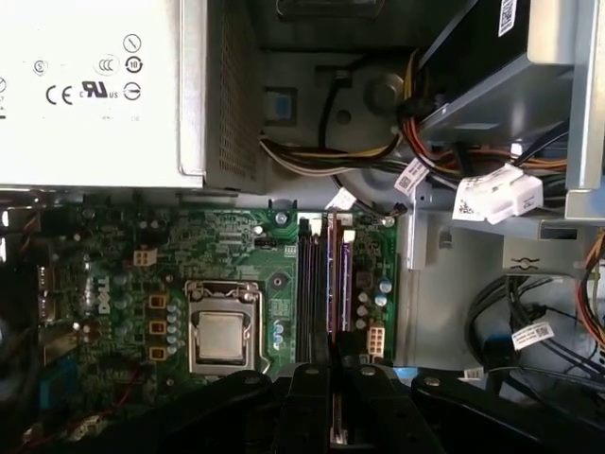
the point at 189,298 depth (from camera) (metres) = 0.25
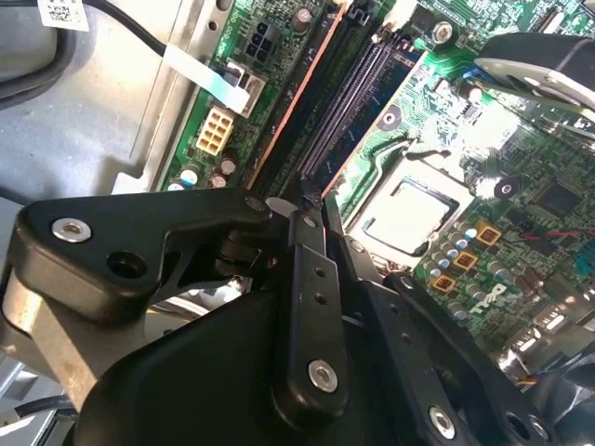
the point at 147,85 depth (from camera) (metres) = 0.17
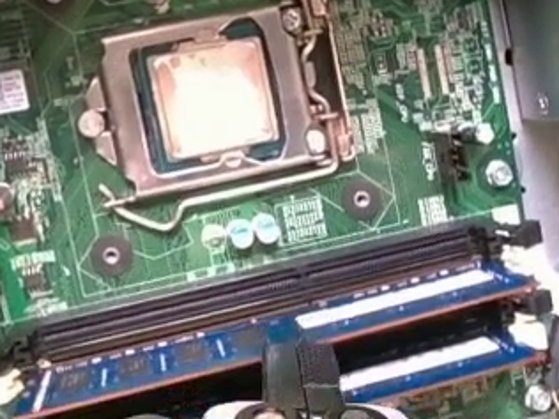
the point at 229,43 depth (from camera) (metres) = 0.19
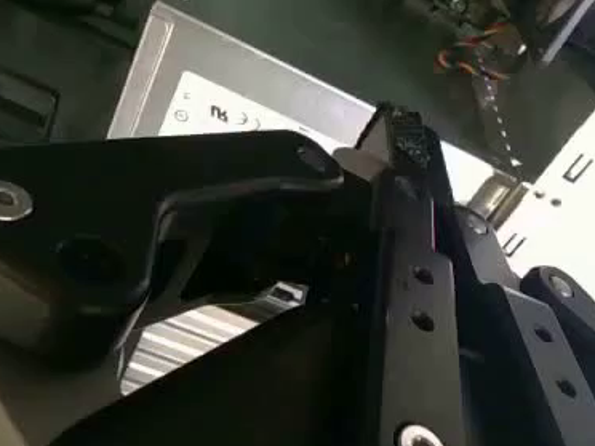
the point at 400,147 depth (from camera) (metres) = 0.14
